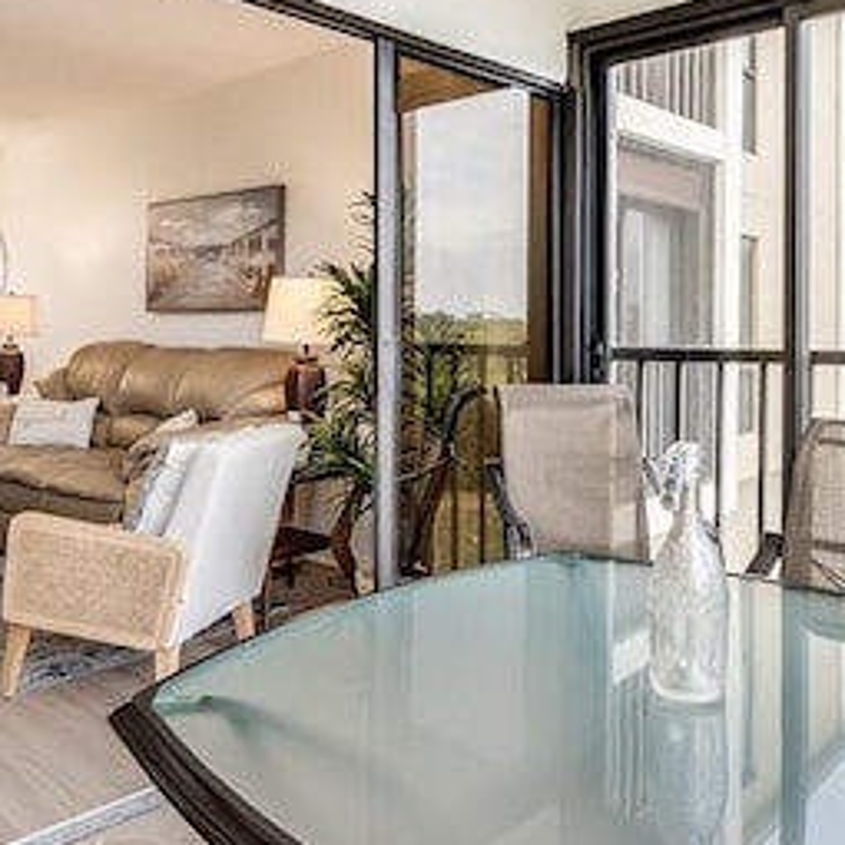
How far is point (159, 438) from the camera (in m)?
3.293
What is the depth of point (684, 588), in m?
1.270
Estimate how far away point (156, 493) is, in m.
2.738
